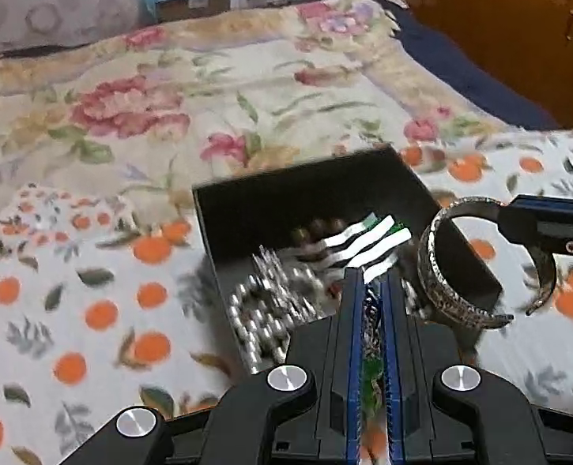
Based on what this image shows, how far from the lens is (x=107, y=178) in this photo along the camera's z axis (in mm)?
819

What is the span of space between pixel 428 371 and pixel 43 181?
876mm

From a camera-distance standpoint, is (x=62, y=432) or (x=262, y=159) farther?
(x=262, y=159)

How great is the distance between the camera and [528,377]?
0.241 meters

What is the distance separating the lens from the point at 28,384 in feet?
0.811

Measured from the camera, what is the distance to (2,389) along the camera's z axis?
244mm

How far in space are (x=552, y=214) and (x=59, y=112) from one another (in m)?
1.072

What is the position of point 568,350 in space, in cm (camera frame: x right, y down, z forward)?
(16.3, 7.6, 24.9)

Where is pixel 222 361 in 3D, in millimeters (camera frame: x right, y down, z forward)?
(-37, 72, 262)

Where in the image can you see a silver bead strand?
(263, 320)

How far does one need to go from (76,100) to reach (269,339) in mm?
988

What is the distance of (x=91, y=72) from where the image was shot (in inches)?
44.44

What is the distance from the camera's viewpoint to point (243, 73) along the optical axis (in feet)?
3.595

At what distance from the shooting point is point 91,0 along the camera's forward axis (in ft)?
5.633

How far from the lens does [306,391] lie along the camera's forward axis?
0.082 metres

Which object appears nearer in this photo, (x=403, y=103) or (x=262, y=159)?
(x=262, y=159)

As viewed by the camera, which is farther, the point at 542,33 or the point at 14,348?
the point at 542,33

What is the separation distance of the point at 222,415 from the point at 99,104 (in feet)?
3.515
